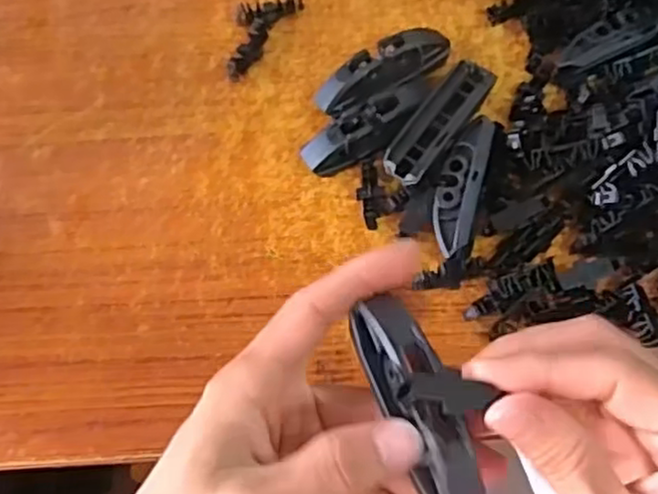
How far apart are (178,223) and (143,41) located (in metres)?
0.11

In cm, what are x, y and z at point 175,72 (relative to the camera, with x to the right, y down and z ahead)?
(-8.0, -9.1, 36.8)

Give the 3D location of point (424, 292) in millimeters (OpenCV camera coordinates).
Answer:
(45, 21, 325)

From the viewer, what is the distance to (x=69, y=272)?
336 millimetres

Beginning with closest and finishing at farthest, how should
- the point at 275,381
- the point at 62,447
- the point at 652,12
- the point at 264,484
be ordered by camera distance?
the point at 264,484, the point at 275,381, the point at 62,447, the point at 652,12

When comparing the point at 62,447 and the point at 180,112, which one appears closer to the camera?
the point at 62,447

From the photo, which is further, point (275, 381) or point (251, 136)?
point (251, 136)

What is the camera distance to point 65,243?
341mm

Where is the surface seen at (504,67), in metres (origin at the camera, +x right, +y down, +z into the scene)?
(0.091, -0.093, 0.361)

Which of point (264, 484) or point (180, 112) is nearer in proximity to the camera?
point (264, 484)

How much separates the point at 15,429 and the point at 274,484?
0.550 ft

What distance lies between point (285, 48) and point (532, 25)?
12.9 centimetres

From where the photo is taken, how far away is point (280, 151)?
13.83 inches

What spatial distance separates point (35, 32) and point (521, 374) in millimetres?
313

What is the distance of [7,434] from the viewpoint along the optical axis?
12.33 inches

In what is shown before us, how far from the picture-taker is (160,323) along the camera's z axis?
1.071 ft

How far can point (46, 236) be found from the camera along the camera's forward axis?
0.34 m

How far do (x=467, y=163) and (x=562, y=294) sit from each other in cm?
7.4

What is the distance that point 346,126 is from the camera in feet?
1.10

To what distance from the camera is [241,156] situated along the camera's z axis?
351mm

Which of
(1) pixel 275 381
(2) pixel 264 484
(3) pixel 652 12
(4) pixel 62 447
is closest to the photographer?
(2) pixel 264 484

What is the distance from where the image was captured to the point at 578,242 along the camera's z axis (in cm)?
32.8

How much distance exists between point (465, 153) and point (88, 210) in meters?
0.18
